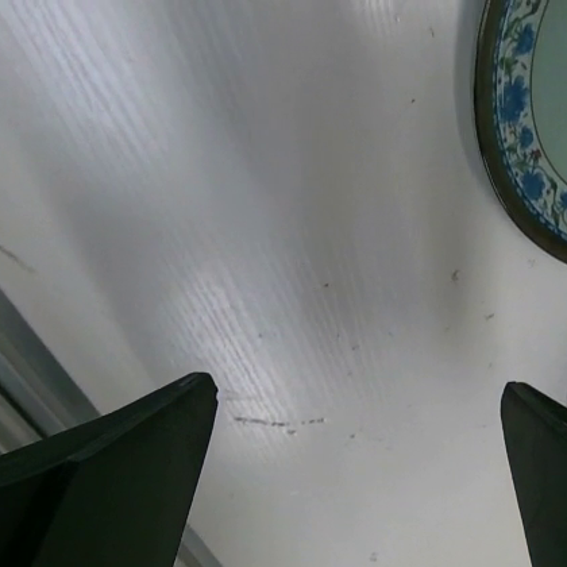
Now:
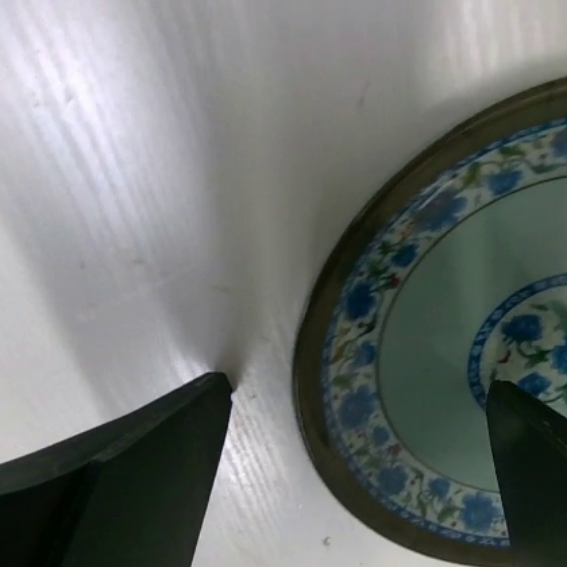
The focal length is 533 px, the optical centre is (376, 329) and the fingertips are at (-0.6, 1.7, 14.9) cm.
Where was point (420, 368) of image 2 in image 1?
out of view
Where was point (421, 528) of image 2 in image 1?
[555, 235]
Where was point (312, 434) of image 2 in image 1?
[481, 112]
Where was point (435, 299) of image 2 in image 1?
out of view
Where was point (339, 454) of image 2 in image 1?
[497, 144]
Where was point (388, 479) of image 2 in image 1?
[529, 184]
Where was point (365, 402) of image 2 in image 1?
[518, 97]
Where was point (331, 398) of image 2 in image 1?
[496, 81]
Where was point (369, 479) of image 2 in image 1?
[516, 179]
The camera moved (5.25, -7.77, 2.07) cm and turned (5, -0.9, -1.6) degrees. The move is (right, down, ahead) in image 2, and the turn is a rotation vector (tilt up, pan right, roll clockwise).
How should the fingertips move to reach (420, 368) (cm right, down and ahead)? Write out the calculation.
In image 1: out of view, so can't triangulate
Estimated depth ~ 14.8 cm
Right of the camera = (x - centre x) * depth / focal length = (420 - 376) * 14.8 / 533 = 1.2 cm
Down from the camera = (y - centre y) * depth / focal length = (368 - 329) * 14.8 / 533 = 1.1 cm
From the fingertips = (right, down, depth) - fingertips = (1.2, 1.1, 14.8) - (-0.6, 1.7, 14.9) = (1.8, -0.6, -0.1) cm
Between the fingers? yes
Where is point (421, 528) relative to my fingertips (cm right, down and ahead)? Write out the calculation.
In image 1: (555, 235)
Lens distortion: small
Without the rotation = (555, 235) rotated by (-5, 0.9, 1.6) degrees = (564, 287)
Shift in y = 287 - 528 = -241 px
Pixels from centre = 287 - 329 = -42 px
Depth = (focal length * move down - pixels from centre * move ahead) / shift = (533 * (-7.77) - (-42) * 2.07) / (-241) = (-4141.41 - (-86.94)) / (-241) = -4054.47 / (-241) = 16.8 cm
Right of the camera = (x - centre x) * depth / focal length = (421 - 376) * 16.8 / 533 = 1.4 cm
Down from the camera = (y - centre y) * depth / focal length = (528 - 329) * 16.8 / 533 = 6.3 cm
From the fingertips = (right, down, depth) - fingertips = (1.4, 6.3, 16.8) - (-0.6, 1.7, 14.9) = (2.0, 4.6, 1.9) cm
Between the fingers? no
